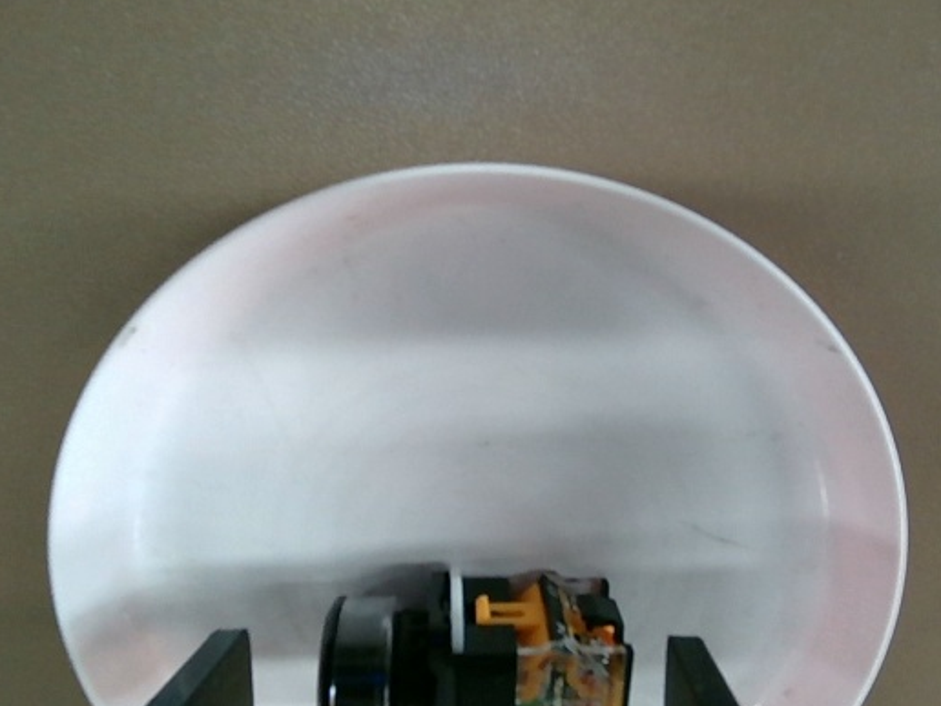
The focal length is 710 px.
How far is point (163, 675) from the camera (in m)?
0.168
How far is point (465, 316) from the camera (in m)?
0.151
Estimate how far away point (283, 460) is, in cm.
16.0
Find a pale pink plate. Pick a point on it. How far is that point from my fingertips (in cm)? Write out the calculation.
Where the fingertips would meet: pixel (465, 652), depth ≈ 16.4 cm
Pale pink plate: pixel (471, 374), depth ≈ 15.6 cm
Ahead = object depth - fingertip depth = 15.6 - 16.4 = -0.8 cm
Right of the fingertips ≈ 0.2 cm
Down from the fingertips ≈ -6.4 cm
Straight-line distance = √(ahead² + right² + down²) = √((-0.8)² + 0.2² + (-6.4)²) = 6.5 cm
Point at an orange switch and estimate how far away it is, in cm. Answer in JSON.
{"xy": [491, 685], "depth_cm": 14.7}
